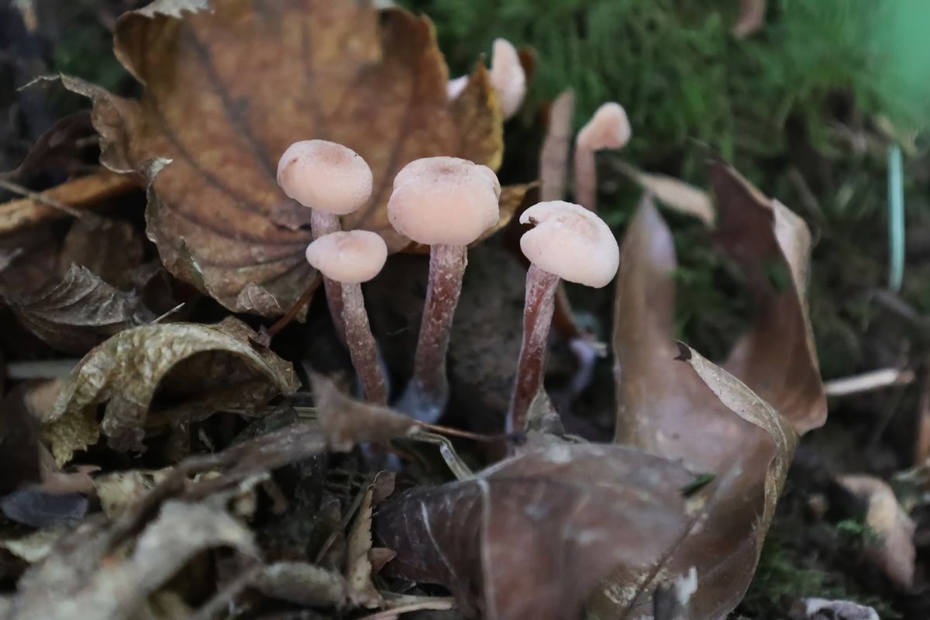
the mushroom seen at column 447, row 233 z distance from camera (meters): 0.159
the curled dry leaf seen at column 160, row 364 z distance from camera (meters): 0.160
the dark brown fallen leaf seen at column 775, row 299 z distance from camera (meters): 0.207
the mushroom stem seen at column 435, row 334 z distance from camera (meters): 0.182
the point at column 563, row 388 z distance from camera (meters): 0.205
